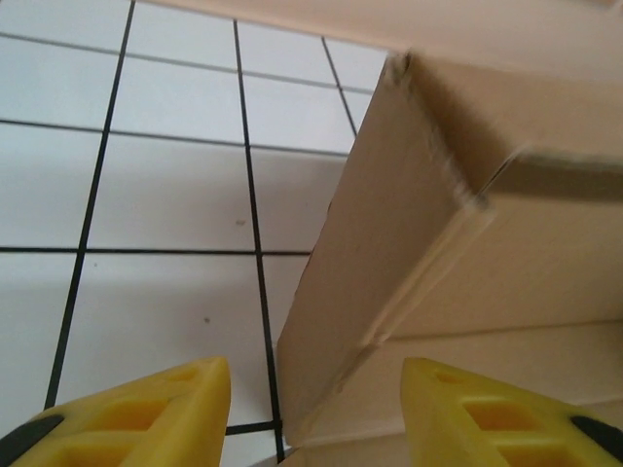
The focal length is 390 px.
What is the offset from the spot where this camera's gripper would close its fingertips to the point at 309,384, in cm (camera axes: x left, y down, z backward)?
(0.2, 2.3, -5.4)

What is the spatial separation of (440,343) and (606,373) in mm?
124

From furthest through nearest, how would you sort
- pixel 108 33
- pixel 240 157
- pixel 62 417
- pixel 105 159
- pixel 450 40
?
pixel 450 40 → pixel 108 33 → pixel 240 157 → pixel 105 159 → pixel 62 417

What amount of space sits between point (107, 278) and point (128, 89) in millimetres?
171

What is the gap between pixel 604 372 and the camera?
0.831 feet

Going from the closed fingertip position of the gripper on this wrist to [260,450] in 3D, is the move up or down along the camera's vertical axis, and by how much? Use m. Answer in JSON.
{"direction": "down", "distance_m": 0.066}

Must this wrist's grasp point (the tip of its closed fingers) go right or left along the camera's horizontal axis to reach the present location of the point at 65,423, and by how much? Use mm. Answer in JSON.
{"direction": "left", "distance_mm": 41}

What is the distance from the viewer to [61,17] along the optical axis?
0.331 m

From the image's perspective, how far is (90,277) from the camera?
205 mm

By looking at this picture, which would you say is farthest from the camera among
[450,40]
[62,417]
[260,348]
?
[450,40]

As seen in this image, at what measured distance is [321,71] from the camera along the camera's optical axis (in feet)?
1.295

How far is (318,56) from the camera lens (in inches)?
16.25

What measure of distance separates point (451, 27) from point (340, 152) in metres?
0.306

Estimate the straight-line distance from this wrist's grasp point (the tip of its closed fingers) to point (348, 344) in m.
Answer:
0.020

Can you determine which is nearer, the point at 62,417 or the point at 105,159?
the point at 62,417

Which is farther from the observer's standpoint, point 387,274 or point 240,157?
point 240,157

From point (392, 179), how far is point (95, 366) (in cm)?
16.9

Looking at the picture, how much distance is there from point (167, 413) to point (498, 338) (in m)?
0.233

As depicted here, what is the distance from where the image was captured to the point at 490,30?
507 millimetres

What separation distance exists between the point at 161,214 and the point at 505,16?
511mm

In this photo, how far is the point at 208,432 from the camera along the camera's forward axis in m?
0.077

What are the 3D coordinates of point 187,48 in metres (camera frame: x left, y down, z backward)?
(0.114, -0.174, -0.355)

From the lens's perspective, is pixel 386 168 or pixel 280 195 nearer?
pixel 386 168

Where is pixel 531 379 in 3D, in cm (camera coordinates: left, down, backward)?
(-13.6, 8.8, -23.4)

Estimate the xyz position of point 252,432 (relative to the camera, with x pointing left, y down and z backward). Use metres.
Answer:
(0.027, 0.094, -0.182)

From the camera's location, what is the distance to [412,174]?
0.080 m

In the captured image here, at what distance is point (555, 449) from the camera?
5.8cm
